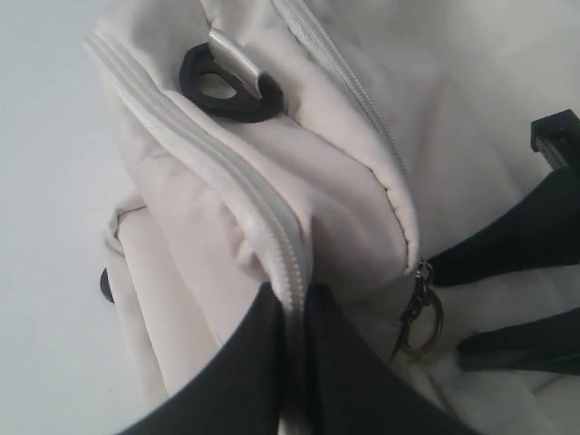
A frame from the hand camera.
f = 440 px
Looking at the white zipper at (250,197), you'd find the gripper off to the right in this shot.
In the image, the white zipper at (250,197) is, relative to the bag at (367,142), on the left.
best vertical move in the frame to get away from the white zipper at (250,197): down
